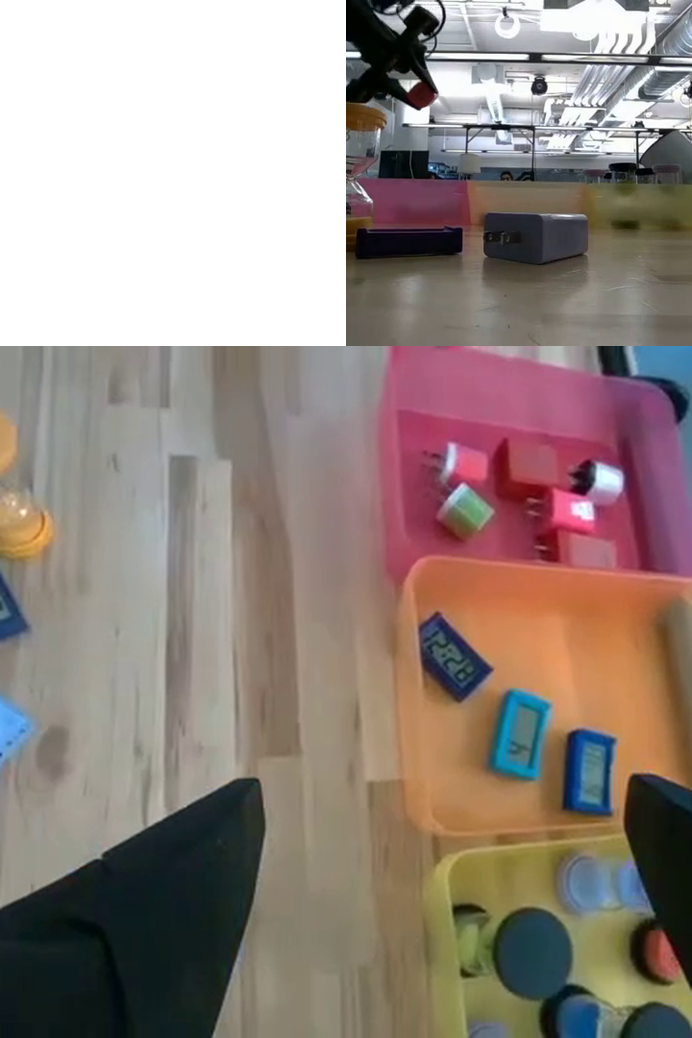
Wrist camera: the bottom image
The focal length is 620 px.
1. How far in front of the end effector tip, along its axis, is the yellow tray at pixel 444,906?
roughly 7.9 inches
